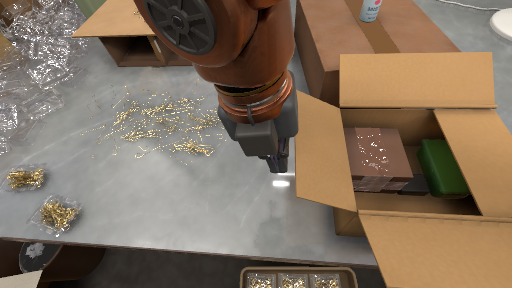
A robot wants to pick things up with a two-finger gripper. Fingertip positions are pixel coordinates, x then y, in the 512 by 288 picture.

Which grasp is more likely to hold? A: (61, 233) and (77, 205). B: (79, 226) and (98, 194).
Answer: A

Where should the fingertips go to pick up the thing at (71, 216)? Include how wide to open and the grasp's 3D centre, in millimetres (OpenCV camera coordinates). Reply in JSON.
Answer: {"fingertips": [[62, 234], [78, 205]], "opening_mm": 57, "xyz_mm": [-372, 151, 454]}

